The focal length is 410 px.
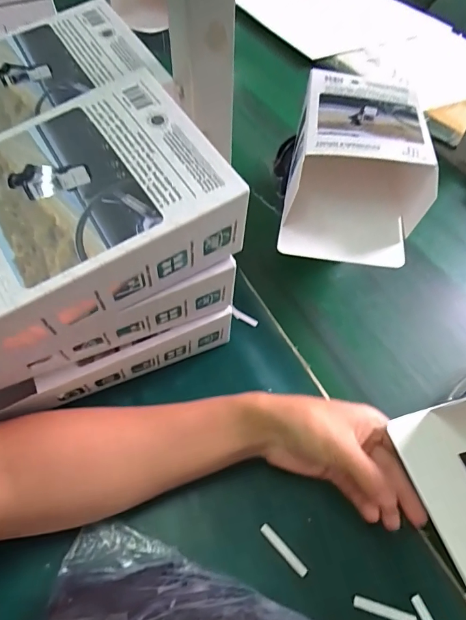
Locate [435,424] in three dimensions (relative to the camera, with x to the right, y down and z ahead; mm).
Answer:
(162, 92, 333)

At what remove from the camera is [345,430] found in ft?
1.049

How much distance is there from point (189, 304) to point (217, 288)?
0.084 feet

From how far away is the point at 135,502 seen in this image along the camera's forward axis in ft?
1.066

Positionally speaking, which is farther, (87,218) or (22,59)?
(22,59)

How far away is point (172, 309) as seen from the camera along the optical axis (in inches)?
12.80

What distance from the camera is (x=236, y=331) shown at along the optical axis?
0.448 metres

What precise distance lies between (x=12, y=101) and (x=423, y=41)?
86.1 centimetres

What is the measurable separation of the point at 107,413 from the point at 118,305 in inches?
4.10

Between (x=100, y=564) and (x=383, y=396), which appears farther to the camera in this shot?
(x=383, y=396)

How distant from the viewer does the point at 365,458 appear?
31.5cm

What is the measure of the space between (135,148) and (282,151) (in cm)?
32.3

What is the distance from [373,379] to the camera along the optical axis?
47.2 cm

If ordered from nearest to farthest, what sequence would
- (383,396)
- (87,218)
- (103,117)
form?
(87,218) → (103,117) → (383,396)

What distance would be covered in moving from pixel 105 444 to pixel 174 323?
110 mm

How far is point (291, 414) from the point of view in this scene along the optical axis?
0.319 m

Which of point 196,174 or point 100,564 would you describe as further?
point 100,564

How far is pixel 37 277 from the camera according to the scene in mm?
218

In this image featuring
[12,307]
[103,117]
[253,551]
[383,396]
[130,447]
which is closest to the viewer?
[12,307]

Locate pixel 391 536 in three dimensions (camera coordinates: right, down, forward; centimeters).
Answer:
(12.7, 18.2, 33.2)

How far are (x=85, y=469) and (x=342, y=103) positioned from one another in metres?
0.454

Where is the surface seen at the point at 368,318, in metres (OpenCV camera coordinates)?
(0.161, 0.010, 0.492)

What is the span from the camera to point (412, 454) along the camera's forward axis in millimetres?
322
